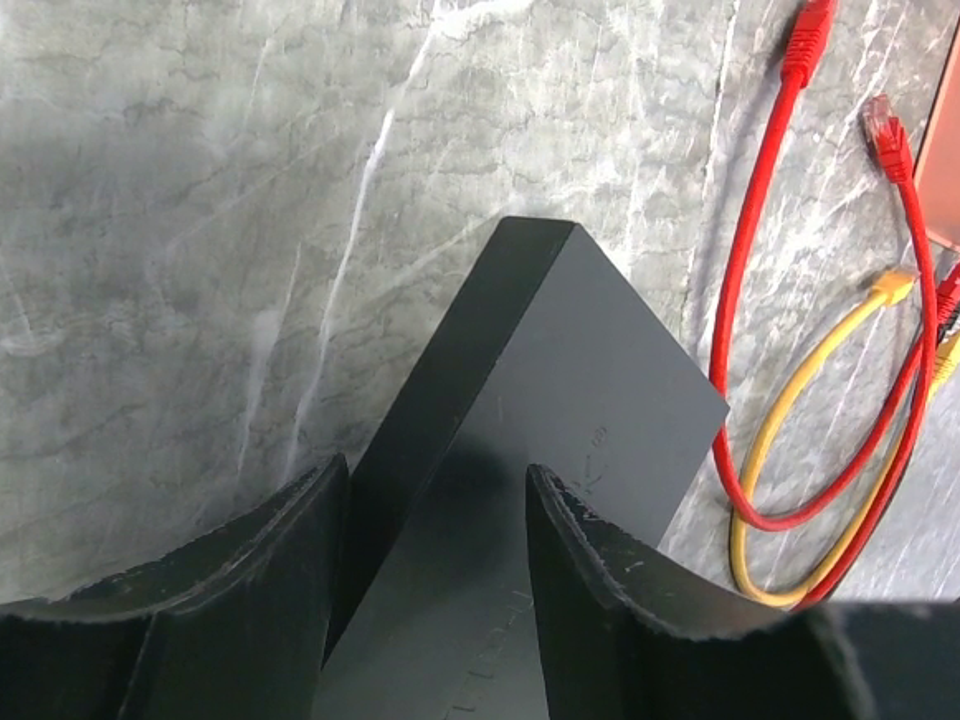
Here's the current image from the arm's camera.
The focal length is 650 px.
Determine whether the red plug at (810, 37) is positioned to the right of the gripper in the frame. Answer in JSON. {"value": true}
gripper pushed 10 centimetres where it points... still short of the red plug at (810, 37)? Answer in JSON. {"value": true}
